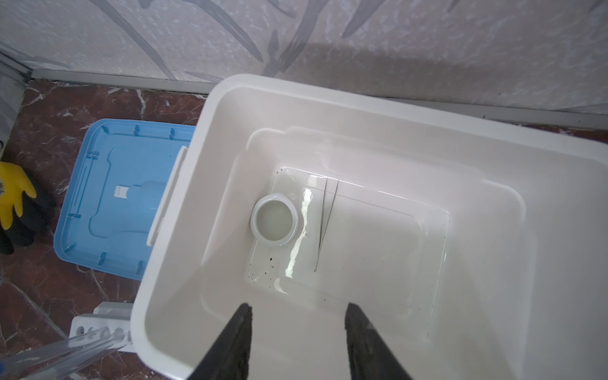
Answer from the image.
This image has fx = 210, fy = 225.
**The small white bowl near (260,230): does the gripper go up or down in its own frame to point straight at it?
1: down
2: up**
1

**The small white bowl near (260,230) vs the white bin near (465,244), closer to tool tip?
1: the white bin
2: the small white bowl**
2

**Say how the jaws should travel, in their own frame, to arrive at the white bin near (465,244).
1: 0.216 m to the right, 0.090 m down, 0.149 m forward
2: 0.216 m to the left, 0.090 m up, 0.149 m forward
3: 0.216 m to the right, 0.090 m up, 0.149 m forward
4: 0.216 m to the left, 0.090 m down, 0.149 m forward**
1

